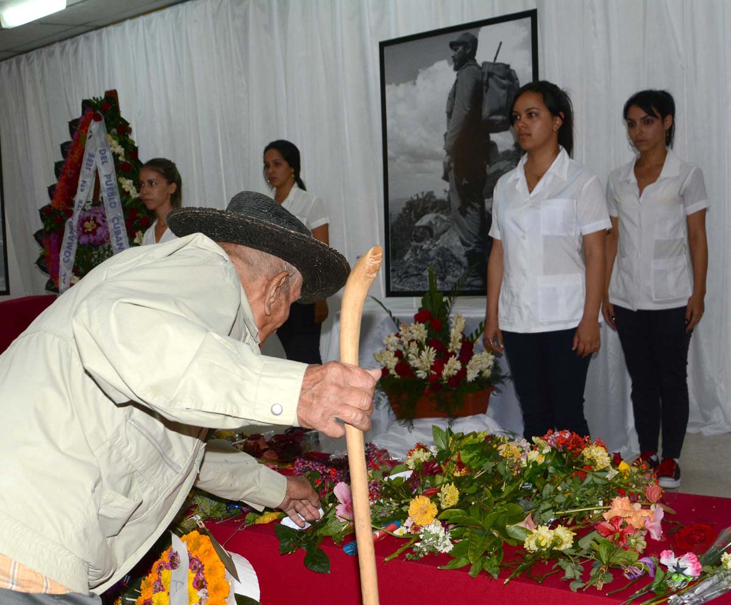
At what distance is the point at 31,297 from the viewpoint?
542cm

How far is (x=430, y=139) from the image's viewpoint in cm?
492

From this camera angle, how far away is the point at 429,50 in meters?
4.88

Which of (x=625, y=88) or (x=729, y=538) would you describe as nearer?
(x=729, y=538)

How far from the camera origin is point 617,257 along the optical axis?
147 inches

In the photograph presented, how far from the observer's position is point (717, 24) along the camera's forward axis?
4.08 m

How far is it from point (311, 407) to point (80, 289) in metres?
0.47

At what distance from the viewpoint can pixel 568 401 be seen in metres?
3.09

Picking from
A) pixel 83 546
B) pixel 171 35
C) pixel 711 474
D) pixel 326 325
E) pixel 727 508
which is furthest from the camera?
pixel 171 35

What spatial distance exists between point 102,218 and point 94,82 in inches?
91.6

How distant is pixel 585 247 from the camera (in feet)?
10.1

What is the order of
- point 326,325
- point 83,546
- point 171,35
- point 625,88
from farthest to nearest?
point 171,35 → point 326,325 → point 625,88 → point 83,546

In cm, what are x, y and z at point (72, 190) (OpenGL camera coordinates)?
(-223, 85, -554)

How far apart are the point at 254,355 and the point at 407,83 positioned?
4.29 meters

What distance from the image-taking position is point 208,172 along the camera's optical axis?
6.27 m

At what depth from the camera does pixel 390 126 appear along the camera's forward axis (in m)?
5.09

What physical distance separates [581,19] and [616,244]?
1584 millimetres

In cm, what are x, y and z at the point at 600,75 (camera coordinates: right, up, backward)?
(143, 138, -443)

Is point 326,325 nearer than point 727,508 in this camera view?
No

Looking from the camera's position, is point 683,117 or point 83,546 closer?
point 83,546

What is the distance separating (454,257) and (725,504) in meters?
3.30

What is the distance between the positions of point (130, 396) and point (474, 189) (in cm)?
398

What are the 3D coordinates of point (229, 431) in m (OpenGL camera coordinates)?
(-0.42, -0.40, -2.25)
